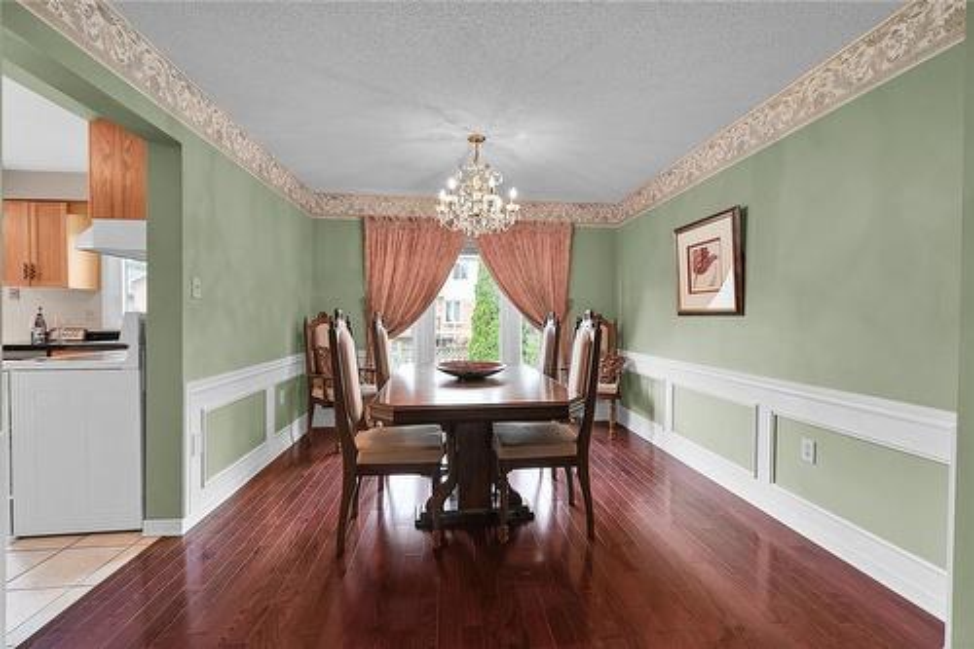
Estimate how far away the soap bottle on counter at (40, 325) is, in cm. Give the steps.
Opposite edges: (39, 305), (39, 344)
Actual span ≈ 37.5 cm
Apparent span = 344 − 305 = 39 px
Focal length ≈ 490 px
Depth = focal length × actual span / apparent span = 490 × 37.5 / 39 = 471.2 cm
